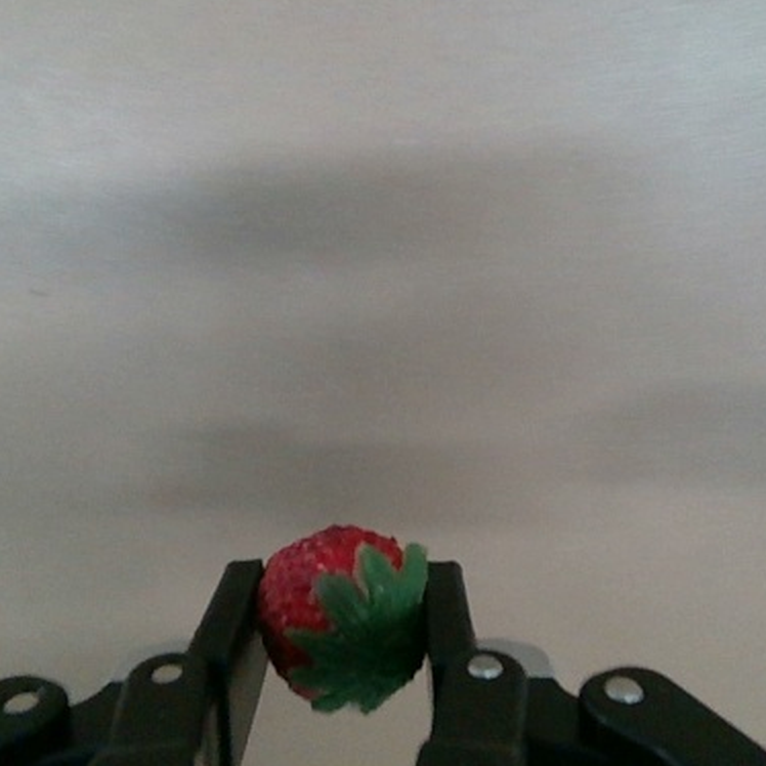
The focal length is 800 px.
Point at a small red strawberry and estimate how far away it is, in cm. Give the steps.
Position in the image: (343, 586)
Opposite edges: (336, 710), (345, 528)
Span in pixels = √((345 − 336)² + (710 − 528)²) = 182 px
Actual span ≈ 3.1 cm
Distance = focal length × actual span / span in pixels = 800 × 3.1 / 182 = 13.6 cm
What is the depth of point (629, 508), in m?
0.241
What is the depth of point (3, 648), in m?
0.297
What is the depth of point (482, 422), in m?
0.243
